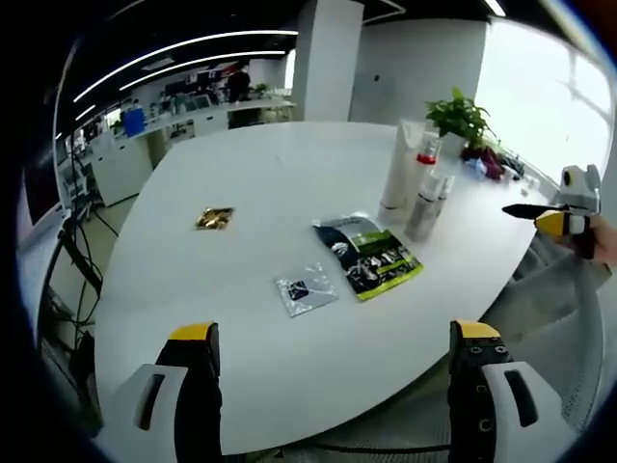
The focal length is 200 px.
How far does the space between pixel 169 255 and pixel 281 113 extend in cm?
317.2

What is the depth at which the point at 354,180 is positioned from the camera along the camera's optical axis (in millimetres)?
478

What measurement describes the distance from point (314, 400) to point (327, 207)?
31.3 centimetres

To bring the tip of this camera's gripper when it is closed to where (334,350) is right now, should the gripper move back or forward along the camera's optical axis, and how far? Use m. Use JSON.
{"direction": "forward", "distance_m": 0.066}

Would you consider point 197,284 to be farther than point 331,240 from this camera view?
No

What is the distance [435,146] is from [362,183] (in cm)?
21.3

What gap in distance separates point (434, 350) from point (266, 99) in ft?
11.482

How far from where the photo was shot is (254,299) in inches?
8.92

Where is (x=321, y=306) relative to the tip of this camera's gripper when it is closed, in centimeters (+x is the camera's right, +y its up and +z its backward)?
(-0.6, -3.0, -10.6)

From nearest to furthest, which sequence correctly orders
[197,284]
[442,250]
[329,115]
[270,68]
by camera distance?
[197,284]
[442,250]
[329,115]
[270,68]

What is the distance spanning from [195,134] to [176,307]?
7.433ft

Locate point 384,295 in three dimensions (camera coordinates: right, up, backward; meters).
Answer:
(0.071, -0.074, -0.247)

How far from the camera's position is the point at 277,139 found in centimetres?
71.6

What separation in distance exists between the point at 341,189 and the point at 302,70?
2.687m

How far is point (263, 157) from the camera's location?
55.3cm

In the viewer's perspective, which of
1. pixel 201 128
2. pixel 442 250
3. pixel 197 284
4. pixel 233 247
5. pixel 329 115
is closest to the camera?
pixel 197 284

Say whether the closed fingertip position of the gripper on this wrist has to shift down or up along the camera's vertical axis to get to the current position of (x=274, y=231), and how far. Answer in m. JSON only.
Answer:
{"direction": "up", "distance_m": 0.060}

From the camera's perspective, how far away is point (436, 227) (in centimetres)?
37.2

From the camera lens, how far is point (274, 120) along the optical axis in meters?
2.851

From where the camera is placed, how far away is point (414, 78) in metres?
1.989

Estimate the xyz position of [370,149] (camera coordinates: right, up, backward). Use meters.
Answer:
(0.158, 0.332, -0.704)

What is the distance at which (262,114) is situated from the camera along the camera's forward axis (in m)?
2.716

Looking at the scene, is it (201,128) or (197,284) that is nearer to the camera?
(197,284)

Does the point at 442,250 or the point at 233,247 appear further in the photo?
the point at 442,250

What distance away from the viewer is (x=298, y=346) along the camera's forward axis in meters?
0.190

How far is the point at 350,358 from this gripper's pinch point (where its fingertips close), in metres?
0.100

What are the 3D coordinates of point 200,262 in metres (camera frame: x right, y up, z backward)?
(-0.188, -0.037, -0.254)
